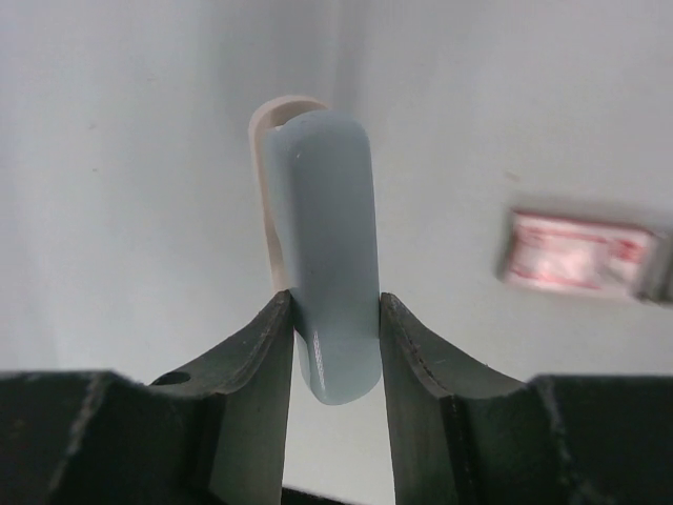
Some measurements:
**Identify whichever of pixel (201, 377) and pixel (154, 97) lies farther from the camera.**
pixel (154, 97)

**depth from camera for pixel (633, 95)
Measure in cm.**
20.2

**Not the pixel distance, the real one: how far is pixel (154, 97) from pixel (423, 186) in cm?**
17.1

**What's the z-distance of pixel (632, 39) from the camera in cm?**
19.6

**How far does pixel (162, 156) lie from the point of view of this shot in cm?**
25.7

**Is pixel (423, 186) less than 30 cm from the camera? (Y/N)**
Y

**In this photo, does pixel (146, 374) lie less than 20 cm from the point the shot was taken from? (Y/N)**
N

